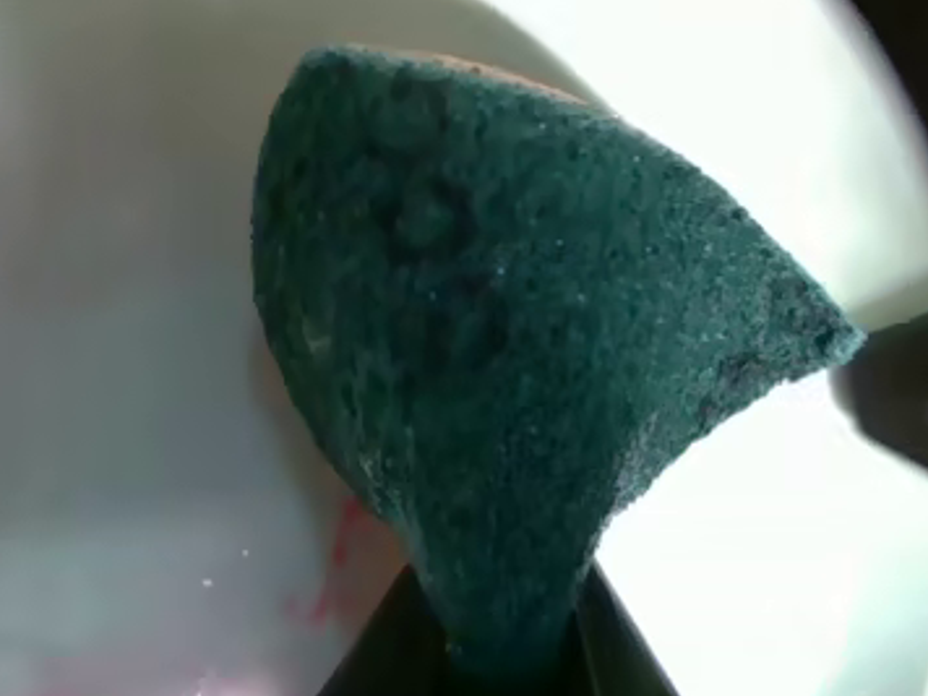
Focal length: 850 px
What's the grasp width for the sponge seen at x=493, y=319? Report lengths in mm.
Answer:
55
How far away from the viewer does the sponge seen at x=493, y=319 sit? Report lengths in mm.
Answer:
77
